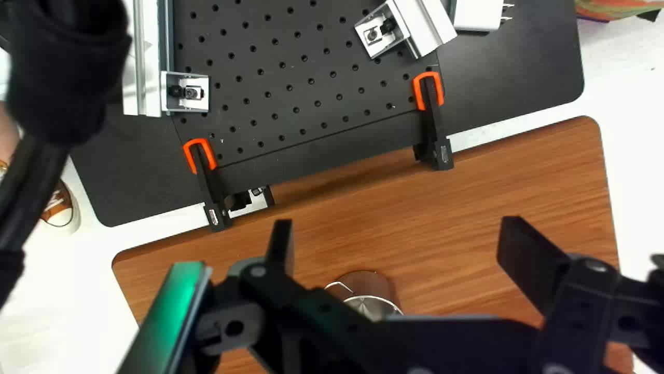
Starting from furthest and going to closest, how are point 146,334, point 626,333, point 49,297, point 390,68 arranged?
point 49,297 → point 390,68 → point 626,333 → point 146,334

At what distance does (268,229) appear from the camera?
0.457 m

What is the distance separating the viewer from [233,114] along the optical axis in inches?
16.95

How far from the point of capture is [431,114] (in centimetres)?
41.1

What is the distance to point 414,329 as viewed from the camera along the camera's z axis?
0.307ft

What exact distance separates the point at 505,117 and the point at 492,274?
0.617 feet

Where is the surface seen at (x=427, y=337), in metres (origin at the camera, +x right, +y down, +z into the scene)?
(0.022, 0.035, 0.091)

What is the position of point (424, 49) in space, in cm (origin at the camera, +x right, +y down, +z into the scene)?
(9.4, -14.4, 39.6)

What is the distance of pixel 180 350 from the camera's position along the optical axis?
0.084 m

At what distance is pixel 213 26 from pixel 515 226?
37.7 cm

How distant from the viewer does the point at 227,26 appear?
408 mm

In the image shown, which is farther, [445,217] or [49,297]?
[49,297]

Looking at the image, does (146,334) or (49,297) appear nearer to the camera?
(146,334)

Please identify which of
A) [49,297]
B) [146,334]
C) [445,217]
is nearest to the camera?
[146,334]

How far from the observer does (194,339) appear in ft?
0.287

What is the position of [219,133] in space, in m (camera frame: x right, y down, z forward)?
(-0.131, -0.063, 0.436)

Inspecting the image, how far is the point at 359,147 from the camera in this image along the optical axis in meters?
0.437

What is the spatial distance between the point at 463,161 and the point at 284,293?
1.206 ft

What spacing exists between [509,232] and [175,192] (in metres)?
0.404

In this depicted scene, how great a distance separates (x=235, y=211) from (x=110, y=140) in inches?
6.52

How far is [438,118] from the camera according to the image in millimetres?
410

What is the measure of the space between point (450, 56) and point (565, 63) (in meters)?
0.126

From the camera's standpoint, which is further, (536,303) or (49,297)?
(49,297)
